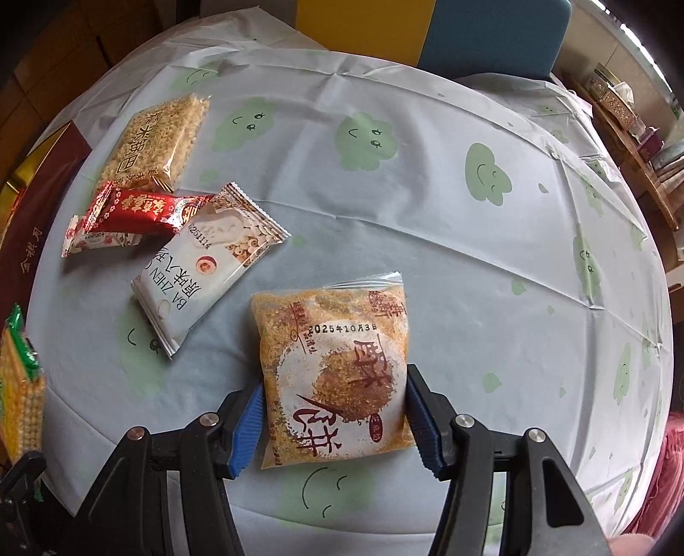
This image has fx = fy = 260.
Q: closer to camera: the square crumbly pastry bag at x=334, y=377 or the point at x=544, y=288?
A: the square crumbly pastry bag at x=334, y=377
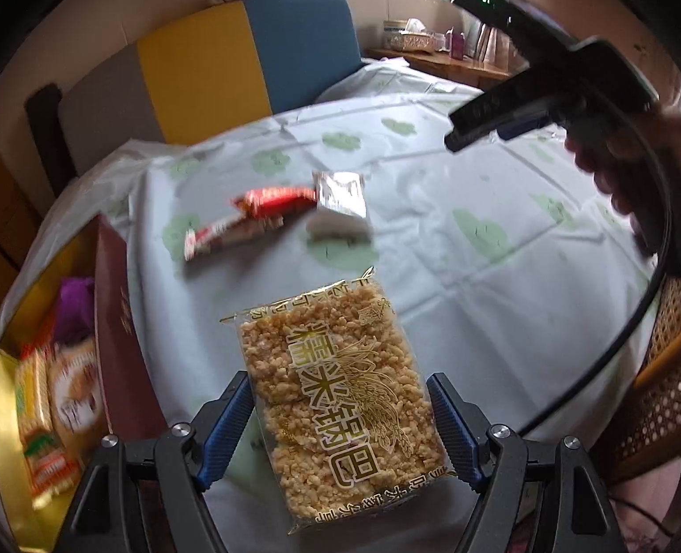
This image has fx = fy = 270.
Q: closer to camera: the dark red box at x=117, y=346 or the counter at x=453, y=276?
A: the dark red box
